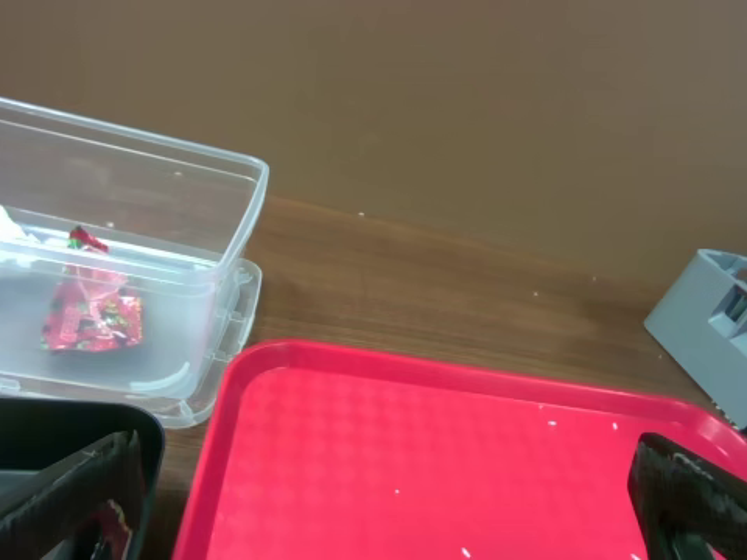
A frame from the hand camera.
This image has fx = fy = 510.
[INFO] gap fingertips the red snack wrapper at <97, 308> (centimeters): 22.3
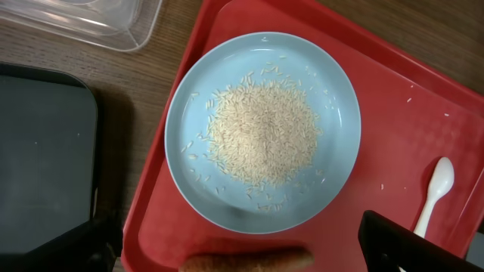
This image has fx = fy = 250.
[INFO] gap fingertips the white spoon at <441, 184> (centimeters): 31.2
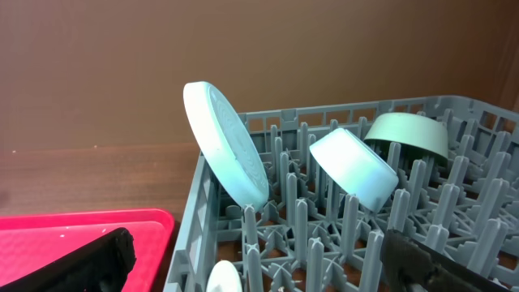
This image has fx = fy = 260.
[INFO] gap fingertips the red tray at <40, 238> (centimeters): 42.2
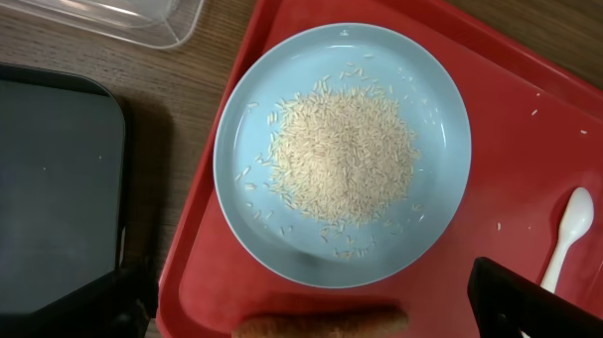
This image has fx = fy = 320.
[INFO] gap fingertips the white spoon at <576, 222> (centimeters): 31.1
